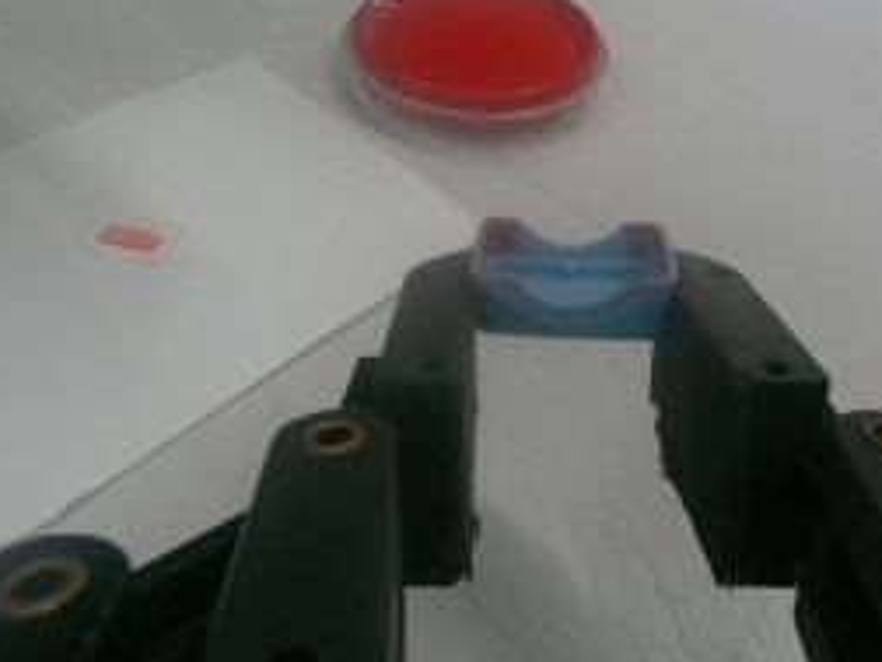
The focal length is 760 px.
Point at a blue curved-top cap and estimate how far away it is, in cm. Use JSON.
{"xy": [554, 288], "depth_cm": 8.4}
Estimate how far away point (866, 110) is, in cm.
24.5
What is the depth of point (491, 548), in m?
0.136
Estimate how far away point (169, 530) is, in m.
0.133
